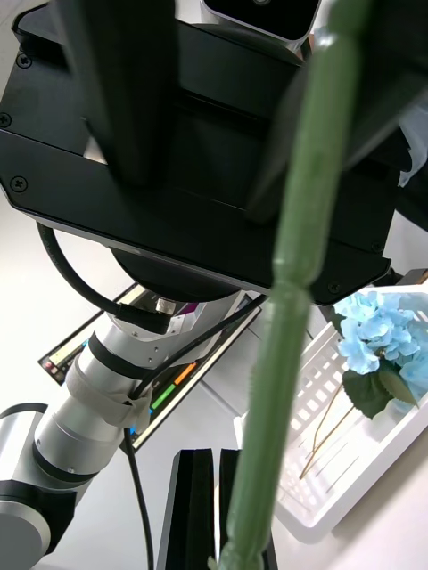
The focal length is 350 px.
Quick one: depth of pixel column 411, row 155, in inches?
Somewhere near 4 inches.
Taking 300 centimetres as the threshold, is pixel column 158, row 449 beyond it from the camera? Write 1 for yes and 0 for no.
0
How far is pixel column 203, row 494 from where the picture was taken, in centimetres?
9 centimetres.
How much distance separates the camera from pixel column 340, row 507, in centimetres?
42 centimetres, roughly.
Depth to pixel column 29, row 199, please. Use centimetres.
Maybe 9 centimetres.
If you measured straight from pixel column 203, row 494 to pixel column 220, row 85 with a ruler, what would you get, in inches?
Just about 4 inches.
